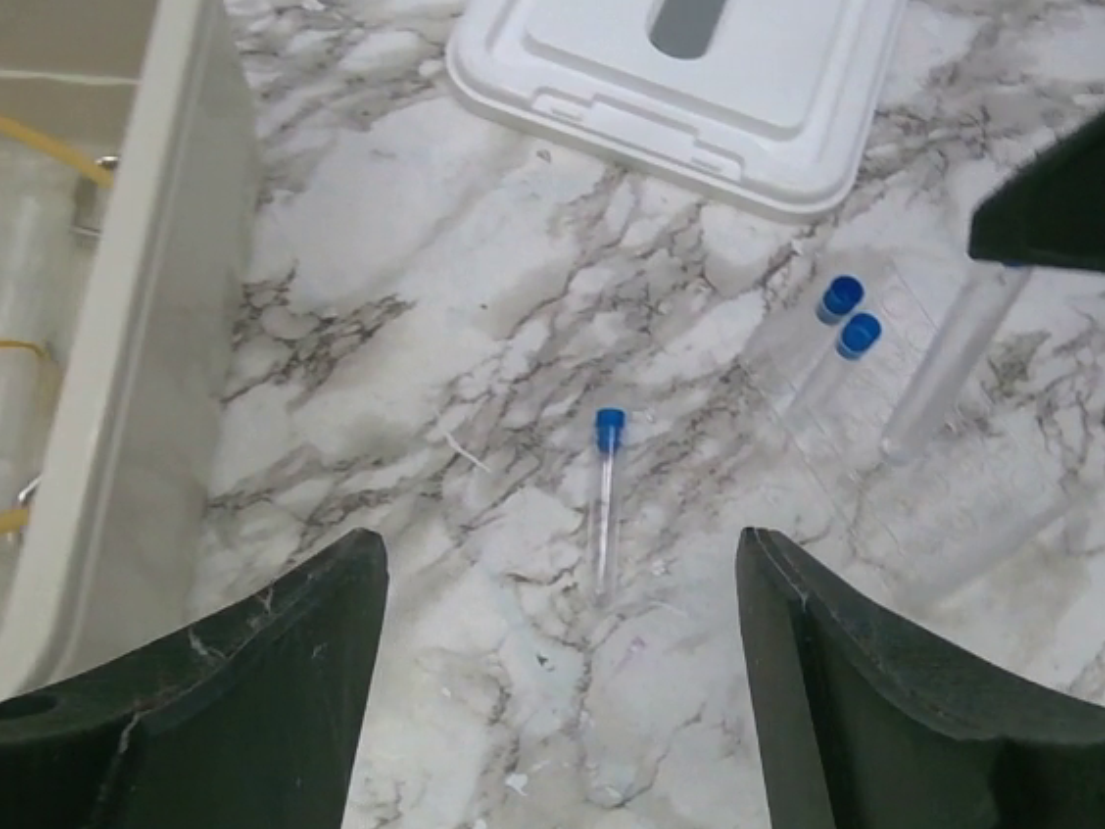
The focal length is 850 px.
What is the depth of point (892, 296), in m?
0.414
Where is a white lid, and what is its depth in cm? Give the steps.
Position in the image: (741, 118)
Edge pixels: (461, 90), (878, 90)
Apparent span = 878 - 461 = 417 px
Physical span: about 21.4 cm
Distance from the camera = focal length * physical span / apparent span = 850 * 21.4 / 417 = 43.6 cm
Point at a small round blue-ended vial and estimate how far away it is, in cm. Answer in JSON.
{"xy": [845, 292], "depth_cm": 30.9}
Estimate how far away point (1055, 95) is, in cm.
47.1
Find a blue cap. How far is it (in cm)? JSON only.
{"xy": [608, 420], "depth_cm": 36.5}
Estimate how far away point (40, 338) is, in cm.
34.4
